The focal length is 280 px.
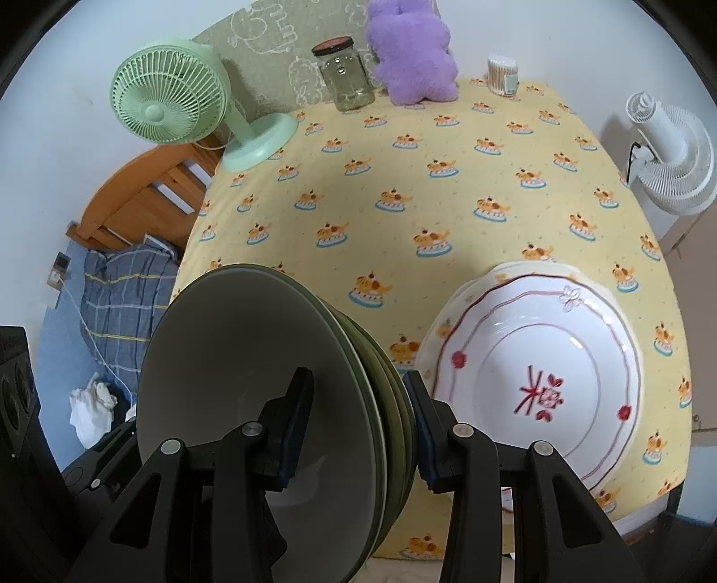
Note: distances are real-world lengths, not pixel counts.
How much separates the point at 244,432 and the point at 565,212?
35.4 centimetres

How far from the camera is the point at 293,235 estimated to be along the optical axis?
0.335 meters

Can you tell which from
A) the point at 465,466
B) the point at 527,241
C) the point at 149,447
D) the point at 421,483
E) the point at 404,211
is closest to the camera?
the point at 465,466

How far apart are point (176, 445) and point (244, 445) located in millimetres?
24

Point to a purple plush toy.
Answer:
[412,54]

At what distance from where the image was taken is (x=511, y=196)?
0.266 meters

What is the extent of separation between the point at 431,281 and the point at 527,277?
98 millimetres

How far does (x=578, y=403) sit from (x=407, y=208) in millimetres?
266

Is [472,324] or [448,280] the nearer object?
[472,324]

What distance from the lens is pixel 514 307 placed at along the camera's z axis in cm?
18.7

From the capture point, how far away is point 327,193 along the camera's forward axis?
345 millimetres

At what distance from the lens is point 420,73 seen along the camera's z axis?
312mm

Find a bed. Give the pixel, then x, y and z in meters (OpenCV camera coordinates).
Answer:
(125,287), at (-0.822, -0.070, 0.728)

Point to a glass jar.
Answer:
[345, 76]

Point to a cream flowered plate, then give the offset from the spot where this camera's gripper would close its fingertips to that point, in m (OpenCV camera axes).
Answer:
[443,328], offset (0.064, -0.021, 0.072)

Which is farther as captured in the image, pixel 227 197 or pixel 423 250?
pixel 227 197

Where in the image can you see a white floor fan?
(671, 153)

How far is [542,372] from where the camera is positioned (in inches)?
7.02

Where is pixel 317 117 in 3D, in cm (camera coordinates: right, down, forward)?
(-7.3, -35.8, 42.9)

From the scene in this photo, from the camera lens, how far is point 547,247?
0.233 meters

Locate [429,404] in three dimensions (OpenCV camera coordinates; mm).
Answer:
(26, 34, 91)

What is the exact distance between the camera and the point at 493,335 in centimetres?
19.3

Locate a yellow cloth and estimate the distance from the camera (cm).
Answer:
[403, 180], 31.7 cm
